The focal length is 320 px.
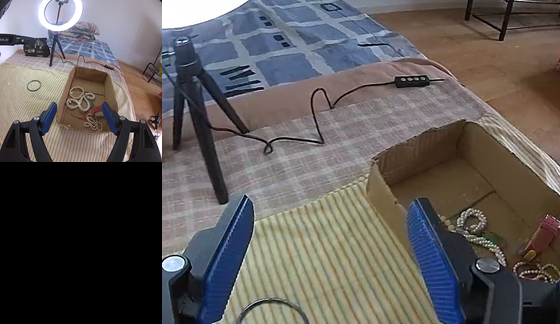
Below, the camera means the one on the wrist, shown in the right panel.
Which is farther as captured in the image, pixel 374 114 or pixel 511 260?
pixel 374 114

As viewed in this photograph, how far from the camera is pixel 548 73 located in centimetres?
141.6

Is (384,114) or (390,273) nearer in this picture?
(390,273)

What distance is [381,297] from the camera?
0.983ft

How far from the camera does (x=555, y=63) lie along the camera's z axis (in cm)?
152.1

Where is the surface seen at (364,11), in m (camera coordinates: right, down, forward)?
(0.035, -0.870, 1.693)

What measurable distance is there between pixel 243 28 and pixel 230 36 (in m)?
0.053

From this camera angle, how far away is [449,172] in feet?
1.372

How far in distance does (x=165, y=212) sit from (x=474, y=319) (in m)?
0.381

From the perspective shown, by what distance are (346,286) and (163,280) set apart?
10.26 inches

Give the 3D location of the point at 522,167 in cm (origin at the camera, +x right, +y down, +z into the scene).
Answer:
(20.2, 1.2, 36.1)

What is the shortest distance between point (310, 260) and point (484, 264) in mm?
267

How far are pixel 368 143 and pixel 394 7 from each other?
1.607 m

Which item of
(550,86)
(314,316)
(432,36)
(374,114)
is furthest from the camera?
(432,36)

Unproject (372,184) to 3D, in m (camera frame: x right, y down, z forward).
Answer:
(0.013, 0.025, 0.354)

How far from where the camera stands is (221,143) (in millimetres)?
431

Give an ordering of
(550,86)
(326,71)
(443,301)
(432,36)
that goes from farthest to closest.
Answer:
(432,36) > (550,86) > (326,71) > (443,301)

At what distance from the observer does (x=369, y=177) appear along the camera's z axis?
0.357m

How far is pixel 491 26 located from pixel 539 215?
5.912 feet

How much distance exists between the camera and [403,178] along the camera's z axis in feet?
1.317

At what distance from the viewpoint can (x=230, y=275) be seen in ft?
0.283

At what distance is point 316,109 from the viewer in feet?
1.658

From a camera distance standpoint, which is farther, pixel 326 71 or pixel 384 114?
pixel 326 71
